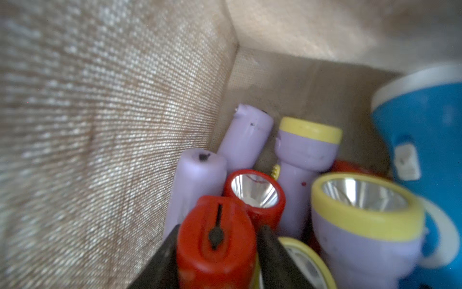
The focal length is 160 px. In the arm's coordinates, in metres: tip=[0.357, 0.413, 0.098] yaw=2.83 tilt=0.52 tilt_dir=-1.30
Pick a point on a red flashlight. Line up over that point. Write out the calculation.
Red flashlight: pixel (215, 250)
Going straight down, the gripper lands at: (224, 234)
Offset right in the picture ~ 0.003 m
Offset up in the picture ~ 0.007 m, after correcting for the viewing angle (in raw pixels, the point is below the landing spot)
Picture right, in the arm's axes = (cos(yaw), sin(yaw)) = (cos(2.83), sin(2.83)) = (-0.952, 0.307)
Picture up, in the arm's axes = (-sin(yaw), cos(yaw)) = (-0.307, -0.952)
Move = offset right * picture right + offset up * picture up = 0.003 * (-0.952, 0.307) + 0.007 * (-0.307, -0.952) = (-0.005, -0.006) m
Goal = tip + move = (0.357, 0.413) + (-0.005, -0.006) = (0.352, 0.407) m
Distance to move = sqrt((-0.005)**2 + (-0.006)**2) = 0.008 m
Lined up to begin with (within 0.02 m)? 0.008 < 0.02, so yes
